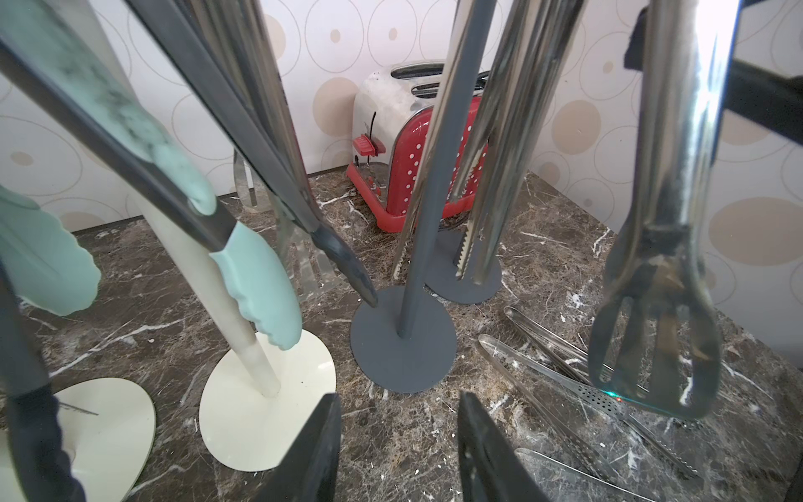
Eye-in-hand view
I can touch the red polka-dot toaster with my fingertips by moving 0.5 cm to the left, 8.6 cm up and 37.3 cm forward.
